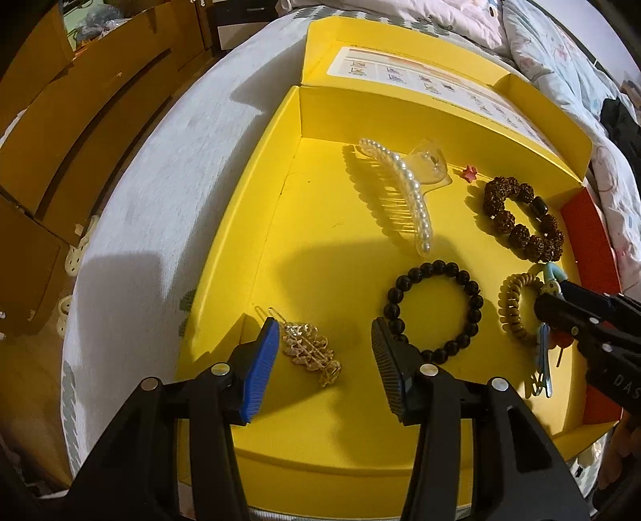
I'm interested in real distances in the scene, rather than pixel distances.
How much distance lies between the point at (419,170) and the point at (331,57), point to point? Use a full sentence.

The point at (331,57) lies at a distance from the point at (419,170) of about 18.5 cm.

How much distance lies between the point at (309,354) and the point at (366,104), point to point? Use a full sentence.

The point at (366,104) lies at a distance from the point at (309,354) of about 18.2 cm.

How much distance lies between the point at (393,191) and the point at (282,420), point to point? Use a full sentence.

The point at (282,420) lies at a distance from the point at (393,191) of about 17.1 cm.

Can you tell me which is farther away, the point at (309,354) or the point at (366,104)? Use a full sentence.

As for the point at (309,354) and the point at (366,104), the farther away is the point at (366,104).

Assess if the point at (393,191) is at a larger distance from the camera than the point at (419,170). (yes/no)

yes

